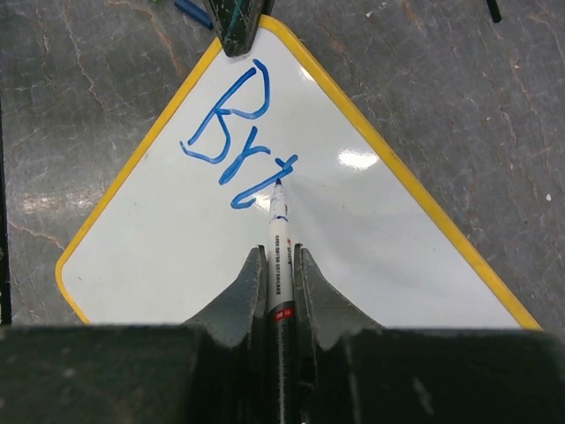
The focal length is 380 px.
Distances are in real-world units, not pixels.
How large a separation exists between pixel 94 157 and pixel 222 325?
0.338 metres

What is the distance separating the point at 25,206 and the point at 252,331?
356 mm

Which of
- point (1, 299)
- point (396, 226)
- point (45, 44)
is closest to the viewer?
point (396, 226)

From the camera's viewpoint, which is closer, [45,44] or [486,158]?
[45,44]

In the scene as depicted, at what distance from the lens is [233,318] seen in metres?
0.078

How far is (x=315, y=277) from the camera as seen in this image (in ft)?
0.344

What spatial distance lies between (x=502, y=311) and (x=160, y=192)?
20.2cm

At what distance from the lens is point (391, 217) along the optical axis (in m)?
0.187

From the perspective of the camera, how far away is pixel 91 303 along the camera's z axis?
30.4cm

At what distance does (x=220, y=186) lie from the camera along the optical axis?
0.222 meters

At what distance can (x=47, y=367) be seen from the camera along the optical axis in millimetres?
32

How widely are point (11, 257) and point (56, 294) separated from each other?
52 millimetres

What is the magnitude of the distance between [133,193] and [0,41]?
0.253m

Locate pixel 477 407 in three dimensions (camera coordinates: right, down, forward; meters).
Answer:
(0.015, 0.015, 0.029)

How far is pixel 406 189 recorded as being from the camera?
0.590ft

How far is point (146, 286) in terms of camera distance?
0.894 ft

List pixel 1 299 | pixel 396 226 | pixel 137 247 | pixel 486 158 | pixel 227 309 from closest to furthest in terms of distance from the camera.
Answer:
pixel 227 309 < pixel 396 226 < pixel 137 247 < pixel 1 299 < pixel 486 158

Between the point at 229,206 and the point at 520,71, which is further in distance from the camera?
the point at 520,71

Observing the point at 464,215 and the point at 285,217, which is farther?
the point at 464,215

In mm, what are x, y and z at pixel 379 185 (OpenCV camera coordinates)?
(47, -13, 184)

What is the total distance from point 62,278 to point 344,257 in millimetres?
239

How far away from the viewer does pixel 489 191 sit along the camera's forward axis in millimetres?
412

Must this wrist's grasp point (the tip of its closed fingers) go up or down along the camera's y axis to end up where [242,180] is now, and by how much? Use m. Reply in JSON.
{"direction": "up", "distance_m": 0.035}

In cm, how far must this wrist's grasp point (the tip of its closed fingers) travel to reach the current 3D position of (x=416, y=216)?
7.3

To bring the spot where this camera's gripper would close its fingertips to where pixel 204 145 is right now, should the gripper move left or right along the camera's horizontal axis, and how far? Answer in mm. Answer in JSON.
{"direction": "left", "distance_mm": 45}

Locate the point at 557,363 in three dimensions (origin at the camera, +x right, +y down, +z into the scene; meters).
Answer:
(0.024, 0.013, 0.032)

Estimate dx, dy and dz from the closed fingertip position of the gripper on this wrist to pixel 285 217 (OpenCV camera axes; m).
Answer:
(0.001, -0.015, 0.017)
